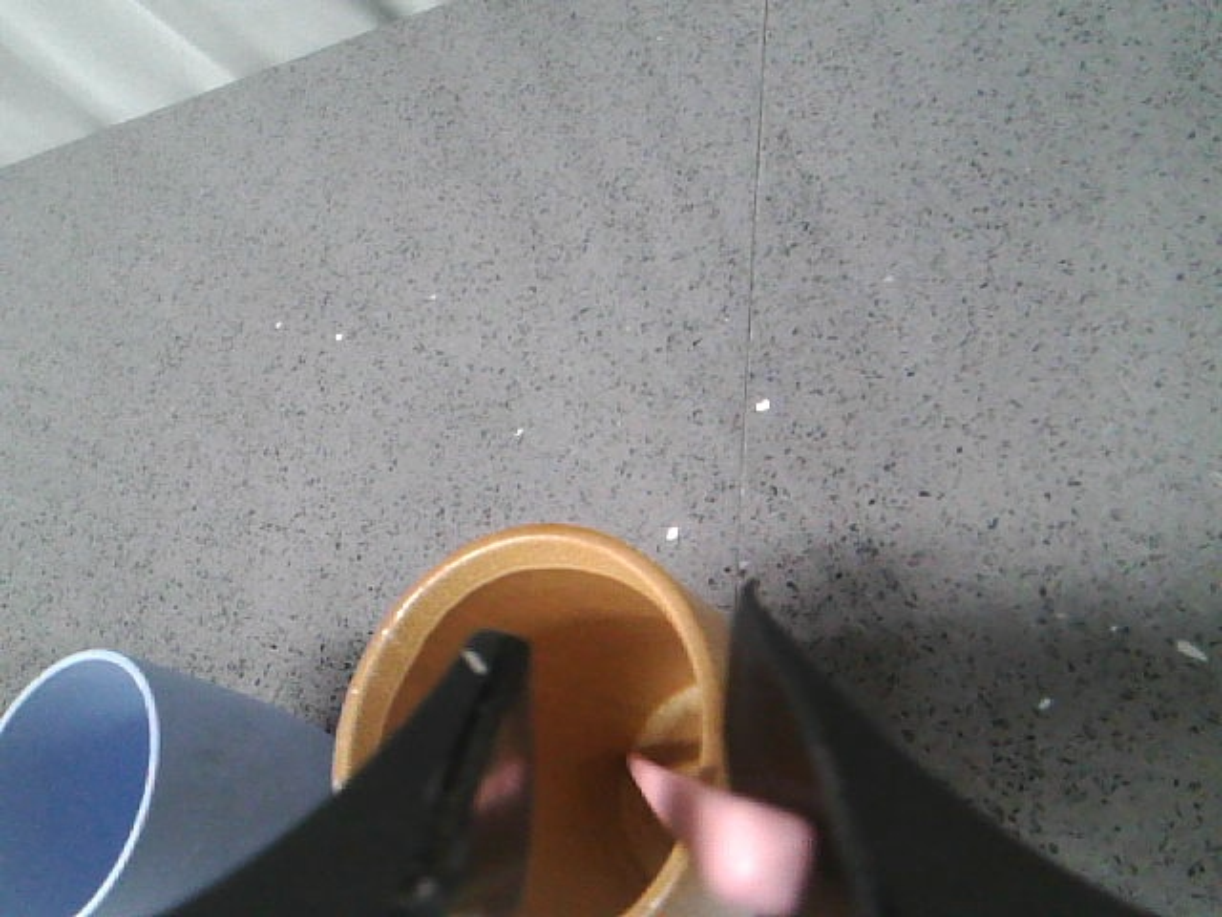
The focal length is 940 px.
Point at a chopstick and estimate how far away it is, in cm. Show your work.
Location: (716, 822)
Edges: (699, 878), (730, 792)
Apparent span = √((730 − 699)² + (878 − 792)²) = 91 px
True span ≈ 1.0 cm
Distance = focal length × true span / apparent span = 940 × 1.0 / 91 = 10.3 cm
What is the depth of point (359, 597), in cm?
37.9
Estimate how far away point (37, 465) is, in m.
0.523
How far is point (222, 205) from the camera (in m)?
0.550
